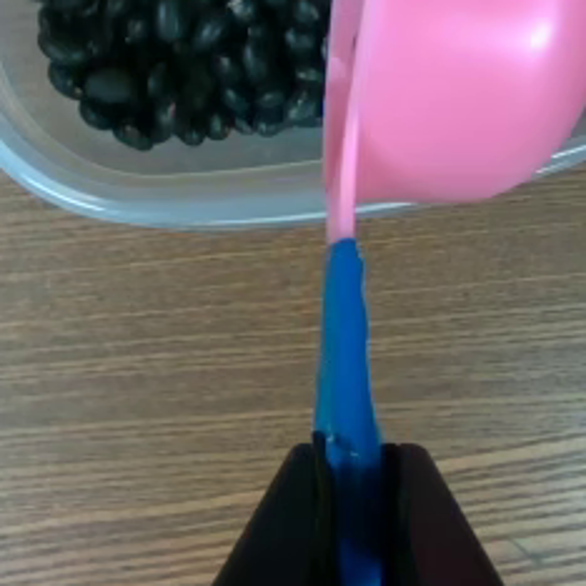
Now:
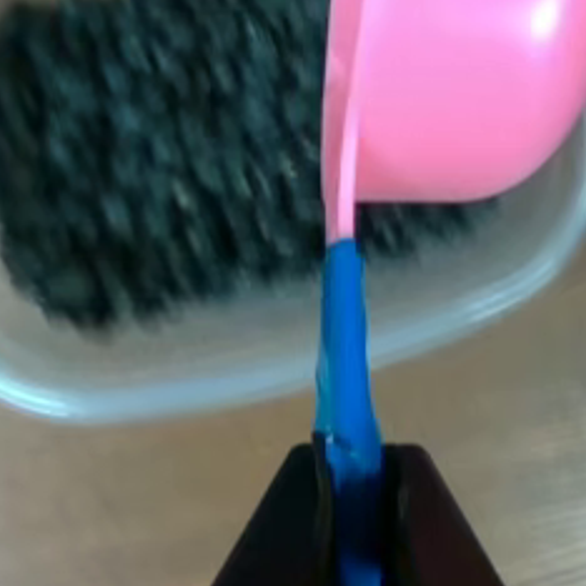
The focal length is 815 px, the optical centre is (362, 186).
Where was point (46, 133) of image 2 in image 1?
out of view
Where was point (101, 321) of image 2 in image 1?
[142, 126]
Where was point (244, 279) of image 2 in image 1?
[300, 105]
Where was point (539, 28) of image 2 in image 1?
moved
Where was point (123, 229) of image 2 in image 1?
[174, 31]
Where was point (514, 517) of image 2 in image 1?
[547, 389]
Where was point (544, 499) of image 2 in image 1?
[581, 375]
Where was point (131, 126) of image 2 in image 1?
out of view
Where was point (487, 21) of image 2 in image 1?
moved
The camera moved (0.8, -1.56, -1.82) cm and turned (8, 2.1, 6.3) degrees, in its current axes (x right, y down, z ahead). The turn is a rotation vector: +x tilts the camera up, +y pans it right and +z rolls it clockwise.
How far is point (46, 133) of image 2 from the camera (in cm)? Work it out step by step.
Same point in image 1: out of view, so can't triangulate
Estimated depth ≈ 20.4 cm
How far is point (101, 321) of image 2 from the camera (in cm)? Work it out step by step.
Same point in image 1: (142, 126)
Lens distortion: small
Corrected for the turn = (142, 126) rotated by (-8, -2.1, -6.3) degrees = (110, 266)
Disparity in y = 266 - 321 = -55 px
Pixels from centre = 266 - 186 = 80 px
Depth = (focal length · move down - pixels from centre · move ahead) / disparity = (815 · (-1.56) - 80 · (-1.82)) / (-55) = (-1271.4 - (-145.6)) / (-55) = -1125.8 / (-55) = 20.5 cm
